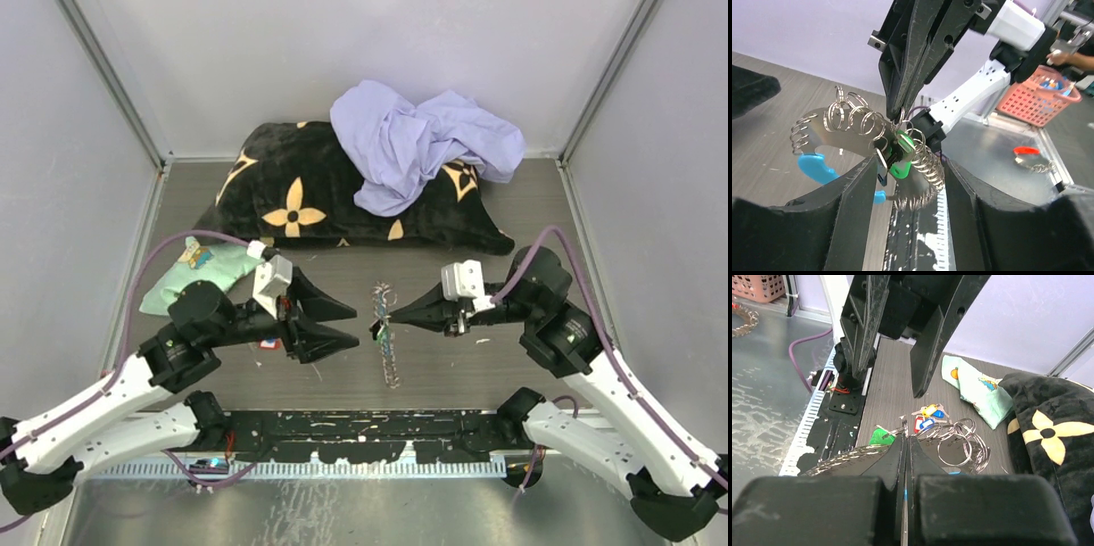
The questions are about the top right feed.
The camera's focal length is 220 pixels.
if the hand moves 5.4 centimeters straight ahead, does it still fall short of the light-blue crescent at (816, 167)
Return a boolean.
false
The light-blue crescent at (816, 167), left of the hand or right of it?
left
Work out how far left or right the green-tagged key at (902, 156) is from the claw.
0.7 centimeters left
How far in front of the end effector tip, along its axis, is the green-tagged key at (902, 156)?
2.5 centimeters
